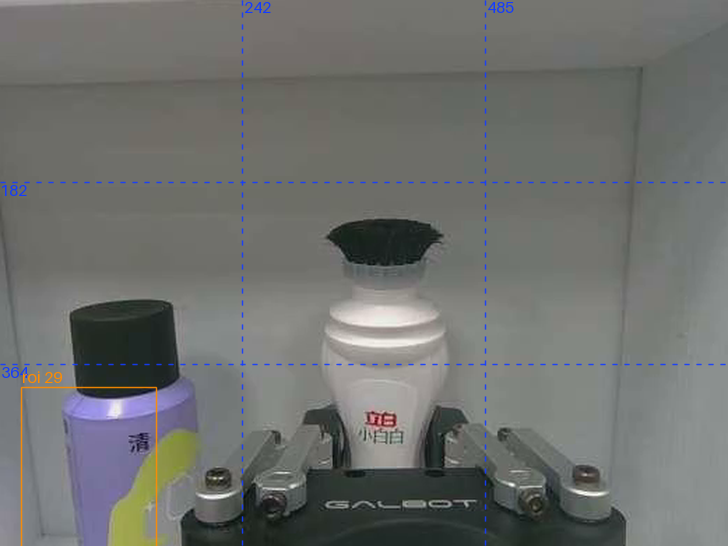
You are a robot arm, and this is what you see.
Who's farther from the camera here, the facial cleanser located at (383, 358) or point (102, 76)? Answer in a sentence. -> Comparing point (102, 76) and the facial cleanser located at (383, 358), the more distant object is point (102, 76).
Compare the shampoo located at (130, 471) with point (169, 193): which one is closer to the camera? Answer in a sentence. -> Of the shampoo located at (130, 471) and point (169, 193), the shallower in depth is the shampoo located at (130, 471).
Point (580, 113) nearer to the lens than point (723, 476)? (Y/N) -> N.
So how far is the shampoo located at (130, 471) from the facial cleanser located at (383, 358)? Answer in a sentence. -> The 3D distance between the shampoo located at (130, 471) and the facial cleanser located at (383, 358) comes to 92 millimeters.
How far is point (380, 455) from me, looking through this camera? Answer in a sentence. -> The estimated depth of point (380, 455) from the camera is 172 millimeters.
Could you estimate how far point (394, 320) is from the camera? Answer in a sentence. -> Point (394, 320) sits 166 millimeters from the camera.
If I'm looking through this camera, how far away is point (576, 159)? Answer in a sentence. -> The image puts point (576, 159) at a depth of 214 millimeters.
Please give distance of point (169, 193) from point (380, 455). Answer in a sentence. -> Point (380, 455) lies at a distance from point (169, 193) of about 136 millimeters.
